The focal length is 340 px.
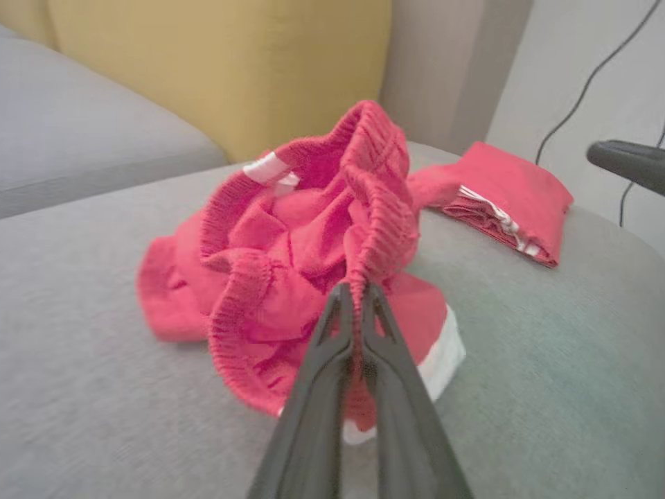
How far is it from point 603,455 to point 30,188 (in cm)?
60.5

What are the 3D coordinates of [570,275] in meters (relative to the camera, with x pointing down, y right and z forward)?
(0.025, 0.234, 0.312)

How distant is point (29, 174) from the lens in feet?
1.38

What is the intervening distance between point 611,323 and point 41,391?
394 mm

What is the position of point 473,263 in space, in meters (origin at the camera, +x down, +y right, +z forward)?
(0.013, 0.127, 0.295)

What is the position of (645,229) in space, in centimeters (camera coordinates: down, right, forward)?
(-4.3, 65.7, 64.9)

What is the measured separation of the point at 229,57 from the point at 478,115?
0.54 meters

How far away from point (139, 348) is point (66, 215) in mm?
182

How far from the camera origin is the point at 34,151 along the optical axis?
444mm

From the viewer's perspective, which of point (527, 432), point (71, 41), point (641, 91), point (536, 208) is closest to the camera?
point (527, 432)

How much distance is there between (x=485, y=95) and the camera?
0.73 metres

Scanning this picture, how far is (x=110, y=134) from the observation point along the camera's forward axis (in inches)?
20.07

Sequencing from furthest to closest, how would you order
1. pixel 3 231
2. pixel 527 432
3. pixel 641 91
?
pixel 641 91 > pixel 3 231 > pixel 527 432

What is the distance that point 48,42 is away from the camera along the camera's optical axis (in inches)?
48.11

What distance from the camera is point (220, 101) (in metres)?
0.62

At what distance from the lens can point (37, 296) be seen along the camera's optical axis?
209 millimetres

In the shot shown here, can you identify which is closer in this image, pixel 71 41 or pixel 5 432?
pixel 5 432

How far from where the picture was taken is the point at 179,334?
0.18 metres

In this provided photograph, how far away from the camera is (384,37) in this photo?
64.9 centimetres

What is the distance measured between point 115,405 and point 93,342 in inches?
1.74

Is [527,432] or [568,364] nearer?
[527,432]

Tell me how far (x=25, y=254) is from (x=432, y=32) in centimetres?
70.3

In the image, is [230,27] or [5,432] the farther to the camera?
[230,27]
